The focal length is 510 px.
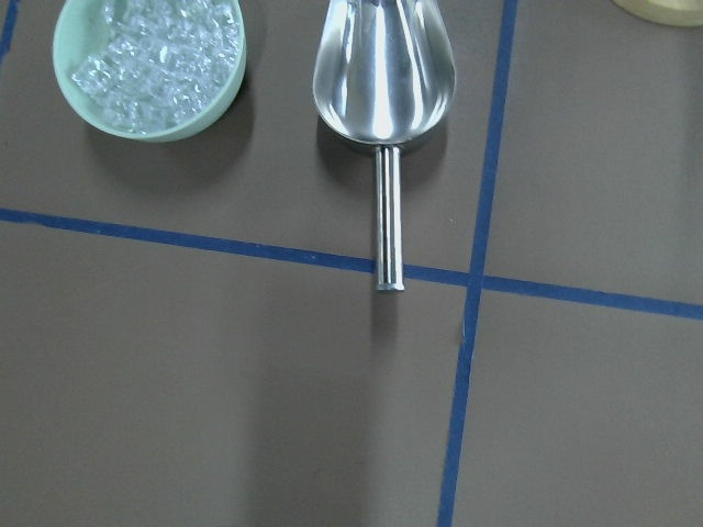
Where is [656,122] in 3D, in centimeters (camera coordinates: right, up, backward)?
(21.7, 10.0, -36.2)

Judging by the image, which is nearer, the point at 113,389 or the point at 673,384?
the point at 673,384

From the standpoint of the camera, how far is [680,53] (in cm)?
36.5

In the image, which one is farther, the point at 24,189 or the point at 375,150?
the point at 24,189

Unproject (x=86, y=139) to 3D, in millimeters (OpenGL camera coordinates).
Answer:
(-211, 96, -401)

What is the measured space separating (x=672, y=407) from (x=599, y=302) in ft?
0.277

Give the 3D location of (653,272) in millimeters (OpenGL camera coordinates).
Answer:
(208, -8, -352)

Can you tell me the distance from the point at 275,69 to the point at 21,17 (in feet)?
0.732

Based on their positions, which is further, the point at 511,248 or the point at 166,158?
the point at 166,158

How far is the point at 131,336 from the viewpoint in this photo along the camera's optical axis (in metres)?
0.381

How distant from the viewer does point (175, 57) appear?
36.5 cm

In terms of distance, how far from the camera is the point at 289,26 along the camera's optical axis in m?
0.395

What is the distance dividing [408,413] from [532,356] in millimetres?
95

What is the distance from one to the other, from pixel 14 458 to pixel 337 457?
24.5 centimetres

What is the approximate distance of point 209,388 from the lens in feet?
1.221

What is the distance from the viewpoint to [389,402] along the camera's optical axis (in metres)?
0.360

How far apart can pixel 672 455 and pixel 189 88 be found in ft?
1.367

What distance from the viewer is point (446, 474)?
35.1 centimetres

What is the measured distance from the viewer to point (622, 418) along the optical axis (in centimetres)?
34.4

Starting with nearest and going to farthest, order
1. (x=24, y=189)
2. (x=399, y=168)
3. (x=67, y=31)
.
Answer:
1. (x=399, y=168)
2. (x=67, y=31)
3. (x=24, y=189)

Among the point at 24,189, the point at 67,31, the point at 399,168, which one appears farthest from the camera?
the point at 24,189

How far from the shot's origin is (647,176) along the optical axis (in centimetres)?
35.9

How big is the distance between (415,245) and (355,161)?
0.077 meters
